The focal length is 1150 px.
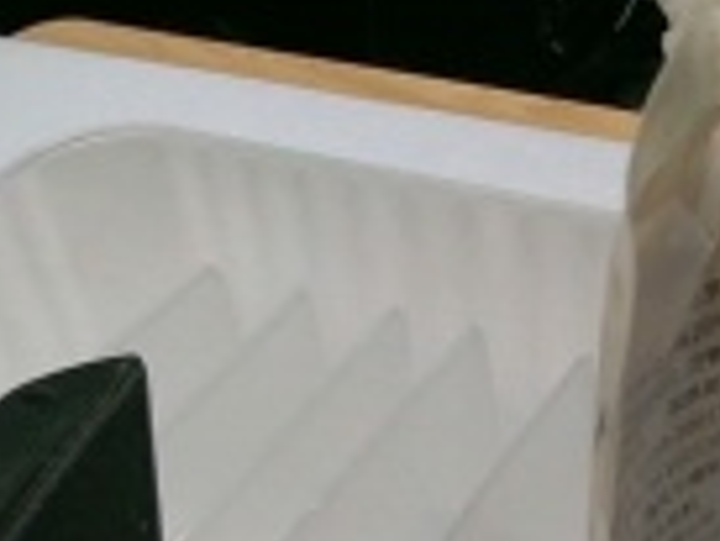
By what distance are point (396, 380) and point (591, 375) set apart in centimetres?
4.5

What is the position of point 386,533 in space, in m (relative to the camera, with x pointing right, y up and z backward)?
(0.006, -0.056, -0.237)

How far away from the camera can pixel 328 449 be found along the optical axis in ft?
0.810

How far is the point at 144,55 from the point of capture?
0.606 metres

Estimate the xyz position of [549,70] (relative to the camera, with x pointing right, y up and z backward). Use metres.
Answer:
(0.306, 0.315, -1.842)

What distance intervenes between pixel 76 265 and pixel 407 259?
0.085 metres

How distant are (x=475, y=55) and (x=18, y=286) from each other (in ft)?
4.761

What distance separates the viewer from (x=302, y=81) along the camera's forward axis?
1.791 feet

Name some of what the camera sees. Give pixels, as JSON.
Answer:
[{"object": "pouch", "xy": [680, 517]}]

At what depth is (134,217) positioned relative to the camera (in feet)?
0.948

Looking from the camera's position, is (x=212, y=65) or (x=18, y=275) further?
(x=212, y=65)

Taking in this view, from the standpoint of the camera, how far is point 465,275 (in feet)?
0.820

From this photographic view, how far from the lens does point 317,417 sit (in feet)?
0.803

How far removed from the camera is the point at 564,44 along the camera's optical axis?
1896 mm

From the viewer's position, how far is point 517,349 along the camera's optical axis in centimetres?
24.8

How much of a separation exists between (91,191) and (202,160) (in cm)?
2.9

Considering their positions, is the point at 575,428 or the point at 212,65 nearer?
the point at 575,428
